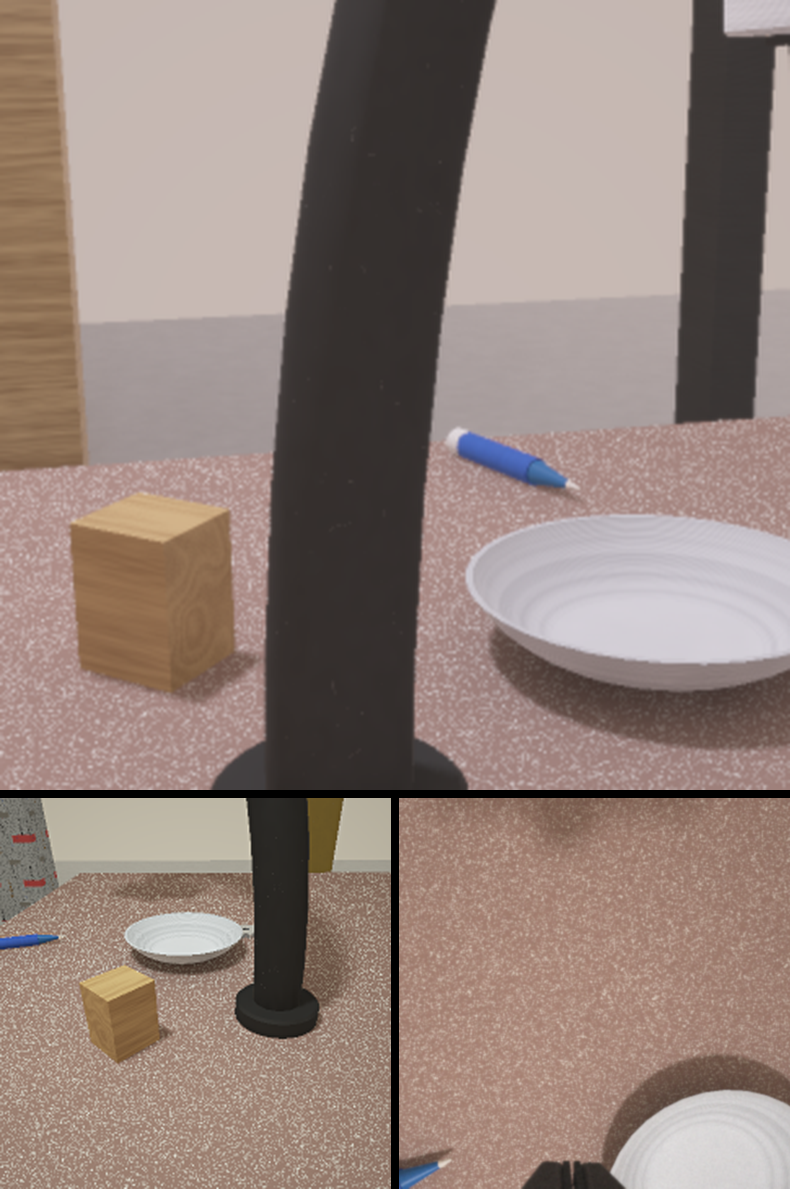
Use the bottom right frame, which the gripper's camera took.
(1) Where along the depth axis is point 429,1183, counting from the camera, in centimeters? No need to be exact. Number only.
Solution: 33
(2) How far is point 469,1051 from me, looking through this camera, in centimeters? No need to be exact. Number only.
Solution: 32
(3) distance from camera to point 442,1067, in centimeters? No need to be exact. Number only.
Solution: 32
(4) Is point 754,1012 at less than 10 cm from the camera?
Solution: no
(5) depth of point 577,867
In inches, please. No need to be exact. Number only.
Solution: 12
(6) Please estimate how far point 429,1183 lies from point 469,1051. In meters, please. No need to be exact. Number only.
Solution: 0.11
